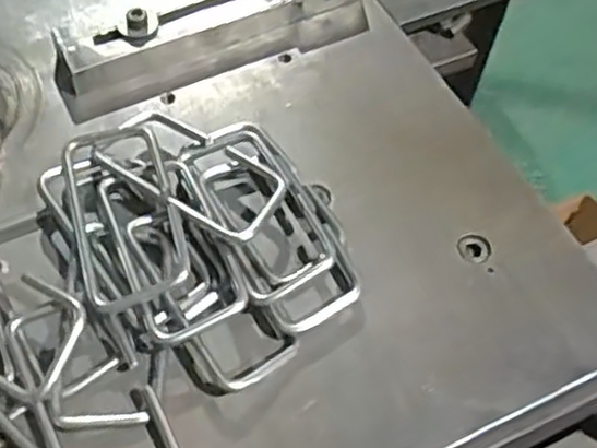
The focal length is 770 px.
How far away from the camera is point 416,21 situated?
528 millimetres

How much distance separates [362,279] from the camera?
398 mm

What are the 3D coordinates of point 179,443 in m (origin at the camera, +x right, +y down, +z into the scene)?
(-0.054, 0.098, 0.345)

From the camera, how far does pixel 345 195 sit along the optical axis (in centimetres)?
42.6

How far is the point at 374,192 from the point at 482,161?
0.064m

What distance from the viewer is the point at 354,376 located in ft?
1.210

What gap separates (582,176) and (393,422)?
139.9 centimetres

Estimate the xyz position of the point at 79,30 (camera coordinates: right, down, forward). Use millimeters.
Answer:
(-133, -118, 455)

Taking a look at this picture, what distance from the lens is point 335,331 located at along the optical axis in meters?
0.380

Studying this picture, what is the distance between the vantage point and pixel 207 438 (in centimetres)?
34.8

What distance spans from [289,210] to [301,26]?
151mm

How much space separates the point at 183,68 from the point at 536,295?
23.6 centimetres

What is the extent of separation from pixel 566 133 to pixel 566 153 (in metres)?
0.046

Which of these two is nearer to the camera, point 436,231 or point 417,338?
point 417,338

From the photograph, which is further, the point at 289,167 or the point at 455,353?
the point at 289,167

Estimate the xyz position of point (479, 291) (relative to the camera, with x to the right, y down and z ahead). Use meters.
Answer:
(0.091, 0.034, 0.403)

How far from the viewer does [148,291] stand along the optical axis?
1.200ft

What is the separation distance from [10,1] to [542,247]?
36.6cm

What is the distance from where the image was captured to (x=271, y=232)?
41.1 centimetres

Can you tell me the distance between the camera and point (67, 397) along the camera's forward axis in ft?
1.160
